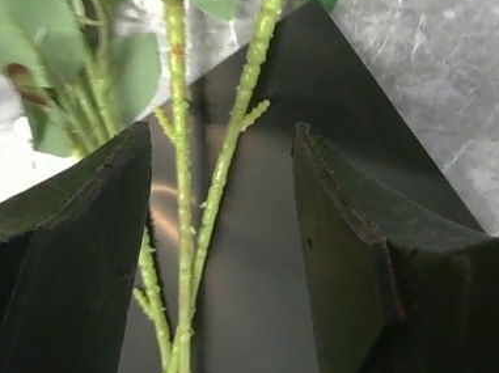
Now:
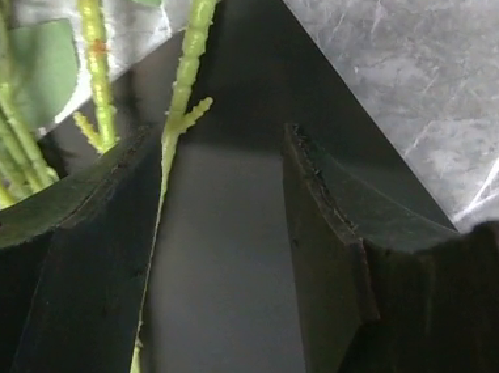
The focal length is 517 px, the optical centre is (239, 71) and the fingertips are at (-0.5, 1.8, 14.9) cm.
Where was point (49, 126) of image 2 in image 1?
[131, 123]
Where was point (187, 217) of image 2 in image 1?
[244, 210]
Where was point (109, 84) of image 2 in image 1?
[184, 84]
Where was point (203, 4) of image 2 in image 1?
[266, 20]
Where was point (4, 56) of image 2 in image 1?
[103, 57]
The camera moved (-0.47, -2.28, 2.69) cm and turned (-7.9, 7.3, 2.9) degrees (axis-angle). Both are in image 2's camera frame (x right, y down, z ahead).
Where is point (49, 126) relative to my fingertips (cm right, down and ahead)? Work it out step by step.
Match in image 1: (131, 123)
Lens distortion: small
Without the rotation = (131, 123) rotated by (7.9, -7.3, -2.9) degrees = (62, 59)
Shift in y = 59 - 126 = -67 px
Pixels from centre = 59 - 71 = -12 px
Depth = (focal length · move down - pixels from centre · move ahead) / shift = (517 · (-2.28) - (-12) · 2.69) / (-67) = (-1178.76 - (-32.28)) / (-67) = -1146.48 / (-67) = 17.1 cm
Right of the camera = (x - centre x) · depth / focal length = (49 - 239) · 17.1 / 517 = -6.3 cm
Down from the camera = (y - centre y) · depth / focal length = (126 - 71) · 17.1 / 517 = 1.8 cm
From the fingertips = (right, down, depth) - fingertips = (-6.3, 1.8, 17.1) - (-0.5, 1.8, 14.9) = (-5.8, 0.0, 2.2) cm
Would the fingertips close on that exact spot? no
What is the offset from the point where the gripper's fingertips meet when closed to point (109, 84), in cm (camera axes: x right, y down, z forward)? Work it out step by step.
Match in image 1: (184, 84)
Lens distortion: small
Without the rotation = (184, 84) rotated by (7.9, -7.3, -2.9) degrees = (114, 16)
Shift in y = 16 - 84 = -68 px
Pixels from centre = 16 - 71 = -55 px
Depth = (focal length · move down - pixels from centre · move ahead) / shift = (517 · (-2.28) - (-55) · 2.69) / (-68) = (-1178.76 - (-147.95)) / (-68) = -1030.81 / (-68) = 15.2 cm
Right of the camera = (x - centre x) · depth / focal length = (109 - 239) · 15.2 / 517 = -3.8 cm
Down from the camera = (y - centre y) · depth / focal length = (84 - 71) · 15.2 / 517 = 0.4 cm
From the fingertips = (right, down, depth) - fingertips = (-3.8, 0.4, 15.2) - (-0.5, 1.8, 14.9) = (-3.3, -1.4, 0.3) cm
Would the fingertips close on that exact spot? maybe
